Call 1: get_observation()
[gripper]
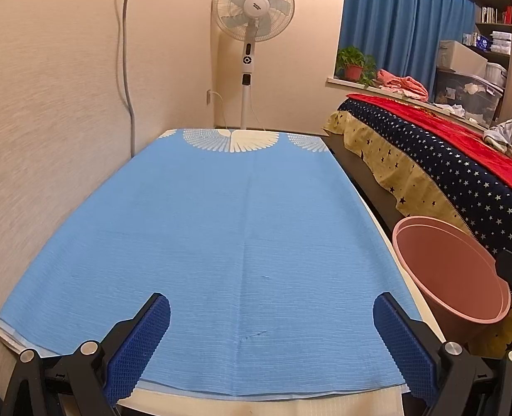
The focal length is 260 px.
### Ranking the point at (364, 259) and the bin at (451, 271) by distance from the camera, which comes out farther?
The bin at (451, 271).

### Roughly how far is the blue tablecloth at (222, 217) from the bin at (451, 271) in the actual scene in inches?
Approximately 17.6 inches.

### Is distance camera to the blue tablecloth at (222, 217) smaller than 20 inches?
Yes.

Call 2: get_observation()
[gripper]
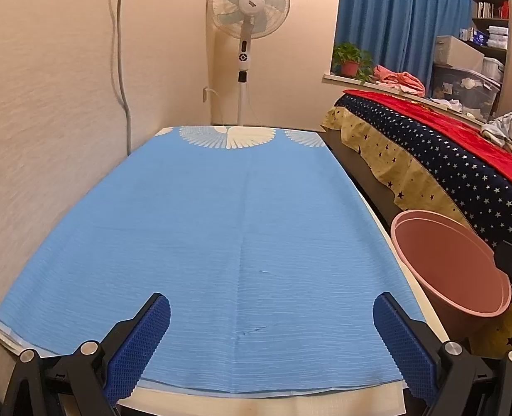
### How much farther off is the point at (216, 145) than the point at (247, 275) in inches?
Approximately 13.1 inches.

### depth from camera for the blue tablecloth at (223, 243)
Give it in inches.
Approximately 11.7 inches.

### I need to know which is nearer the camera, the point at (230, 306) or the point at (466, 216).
The point at (230, 306).

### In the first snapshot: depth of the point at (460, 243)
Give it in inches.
Approximately 14.8 inches.

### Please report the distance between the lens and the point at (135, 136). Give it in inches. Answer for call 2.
Approximately 21.0 inches.

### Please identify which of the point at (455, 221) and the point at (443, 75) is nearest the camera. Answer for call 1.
The point at (455, 221).

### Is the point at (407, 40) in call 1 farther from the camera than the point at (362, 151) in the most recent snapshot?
Yes.

